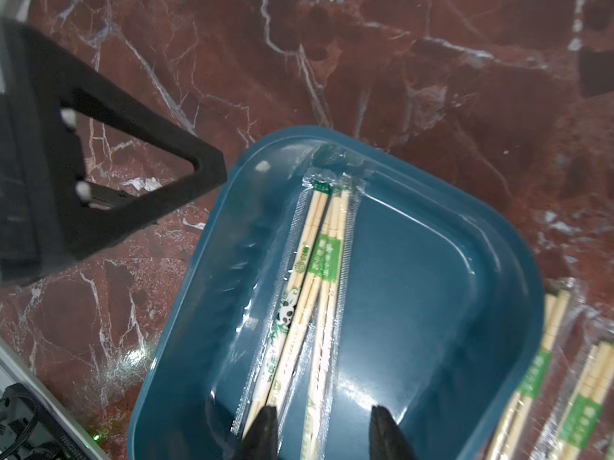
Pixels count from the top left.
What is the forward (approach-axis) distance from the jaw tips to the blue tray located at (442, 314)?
Around 9.3cm.
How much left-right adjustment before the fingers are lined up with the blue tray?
7.4cm to the right.
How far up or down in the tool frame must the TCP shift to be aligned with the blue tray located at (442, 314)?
3.7cm down.
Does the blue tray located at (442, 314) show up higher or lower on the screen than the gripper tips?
Higher.
